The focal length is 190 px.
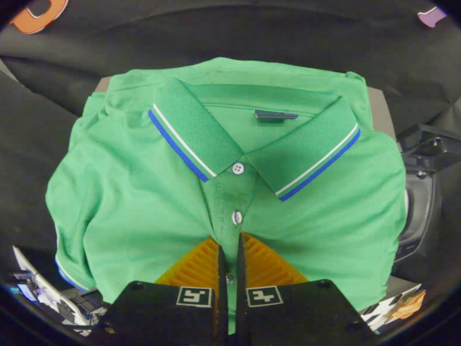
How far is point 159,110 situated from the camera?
0.151 meters

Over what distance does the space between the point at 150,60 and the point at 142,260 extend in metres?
0.628

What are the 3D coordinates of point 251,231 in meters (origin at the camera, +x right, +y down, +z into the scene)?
(0.016, 0.051, 0.139)

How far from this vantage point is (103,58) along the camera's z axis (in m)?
0.405

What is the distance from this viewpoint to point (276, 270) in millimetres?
94

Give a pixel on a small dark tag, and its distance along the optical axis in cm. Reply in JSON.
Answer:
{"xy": [275, 114], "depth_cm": 15.0}

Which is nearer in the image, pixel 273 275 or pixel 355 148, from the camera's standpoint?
pixel 273 275

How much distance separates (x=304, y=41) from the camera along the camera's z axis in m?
0.362

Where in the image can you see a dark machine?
(420, 205)

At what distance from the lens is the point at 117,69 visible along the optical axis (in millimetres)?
482

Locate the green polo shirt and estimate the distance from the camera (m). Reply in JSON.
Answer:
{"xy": [146, 211], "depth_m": 0.144}

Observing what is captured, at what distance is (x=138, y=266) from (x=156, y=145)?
0.124m

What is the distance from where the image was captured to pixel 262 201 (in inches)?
5.64

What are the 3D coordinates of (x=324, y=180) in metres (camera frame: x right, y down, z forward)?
(0.076, 0.009, 0.140)

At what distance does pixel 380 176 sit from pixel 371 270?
4.24 inches

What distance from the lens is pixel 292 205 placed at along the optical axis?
139 millimetres

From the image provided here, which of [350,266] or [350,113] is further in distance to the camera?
[350,113]

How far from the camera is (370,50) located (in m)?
0.325

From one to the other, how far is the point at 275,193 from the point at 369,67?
25.58 inches

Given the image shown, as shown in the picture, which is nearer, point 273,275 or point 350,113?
point 273,275
